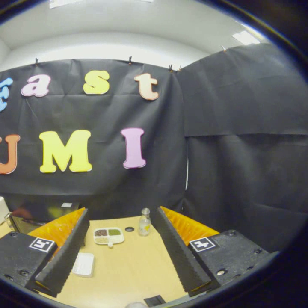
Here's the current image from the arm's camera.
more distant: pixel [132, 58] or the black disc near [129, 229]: pixel [132, 58]
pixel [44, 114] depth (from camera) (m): 0.66
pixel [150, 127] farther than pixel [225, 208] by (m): 0.23
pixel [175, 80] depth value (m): 1.10
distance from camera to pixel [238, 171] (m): 0.70
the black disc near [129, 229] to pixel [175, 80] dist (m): 1.40
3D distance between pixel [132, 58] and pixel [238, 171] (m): 1.29
